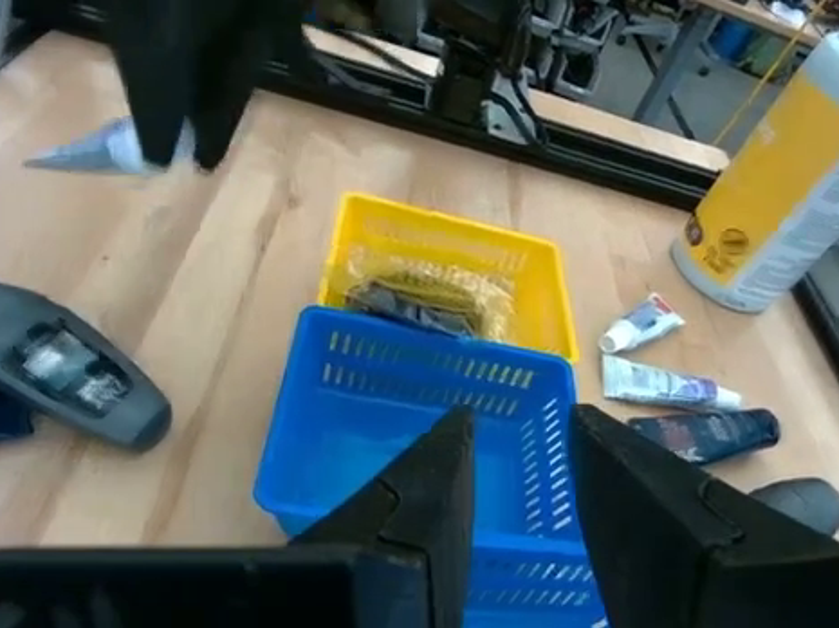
<question>quick check: the slotted plastic yellow bin at x=401, y=231 left or right of the tool tip
A: right B: left</question>
<answer>B</answer>
<question>The blue bin at x=378, y=376 closer than 510 millimetres to the fingertips?
A: No B: Yes</question>
<answer>B</answer>
<question>Would the gripper still be short of the slotted plastic yellow bin at x=401, y=231 after advancing 600 millimetres in the direction it points?
A: No B: Yes</question>
<answer>A</answer>
<question>What lateral correction lines the TCP up with the small white tube at x=643, y=385?
A: right 116 millimetres B: left 116 millimetres</question>
<answer>A</answer>
<question>Looking down the gripper's axis, how far ahead of the tips is the small white tube at x=643, y=385?
A: 40 millimetres B: 275 millimetres C: 145 millimetres D: 76 millimetres</question>
<answer>B</answer>
